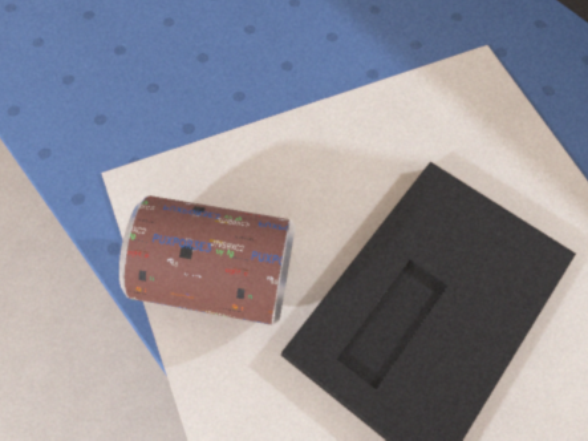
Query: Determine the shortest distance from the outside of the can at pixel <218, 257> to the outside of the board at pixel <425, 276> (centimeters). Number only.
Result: 1.6
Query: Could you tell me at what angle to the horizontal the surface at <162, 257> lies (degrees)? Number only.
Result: 26
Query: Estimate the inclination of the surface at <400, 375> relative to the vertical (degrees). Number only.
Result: 90
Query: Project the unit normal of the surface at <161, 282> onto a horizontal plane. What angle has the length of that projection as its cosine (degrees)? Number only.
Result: 36
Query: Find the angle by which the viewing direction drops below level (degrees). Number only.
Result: 65
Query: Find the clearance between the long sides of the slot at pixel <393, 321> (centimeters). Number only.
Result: 3.3
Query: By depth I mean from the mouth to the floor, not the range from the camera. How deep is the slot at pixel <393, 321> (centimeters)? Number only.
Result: 0.5
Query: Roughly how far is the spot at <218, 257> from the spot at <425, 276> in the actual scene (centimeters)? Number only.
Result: 16.4
